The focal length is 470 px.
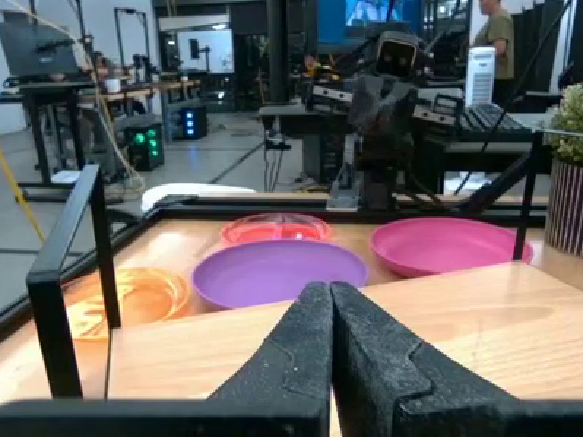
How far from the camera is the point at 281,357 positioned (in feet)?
0.228

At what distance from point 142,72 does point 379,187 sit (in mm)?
4634

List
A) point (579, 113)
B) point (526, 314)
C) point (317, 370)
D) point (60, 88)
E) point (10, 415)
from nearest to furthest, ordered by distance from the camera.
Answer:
point (10, 415) < point (317, 370) < point (526, 314) < point (579, 113) < point (60, 88)

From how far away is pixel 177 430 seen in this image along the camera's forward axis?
3.4 centimetres

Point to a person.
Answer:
[497,19]

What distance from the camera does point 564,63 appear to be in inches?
156.79

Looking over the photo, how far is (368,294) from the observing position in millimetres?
437

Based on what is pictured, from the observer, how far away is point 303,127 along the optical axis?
1.155 meters

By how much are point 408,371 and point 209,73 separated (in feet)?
17.393

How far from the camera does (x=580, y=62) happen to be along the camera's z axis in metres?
3.808

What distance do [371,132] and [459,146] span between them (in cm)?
50.4

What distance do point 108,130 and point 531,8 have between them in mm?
3561

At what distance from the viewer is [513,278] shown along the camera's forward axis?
0.454 m

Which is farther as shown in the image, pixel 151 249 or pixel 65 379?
pixel 151 249

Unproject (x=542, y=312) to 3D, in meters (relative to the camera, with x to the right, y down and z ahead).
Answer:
(0.209, 0.078, 0.393)

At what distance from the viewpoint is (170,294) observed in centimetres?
52.4

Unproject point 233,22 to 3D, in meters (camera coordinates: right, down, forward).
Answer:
(-0.610, -2.036, 4.951)
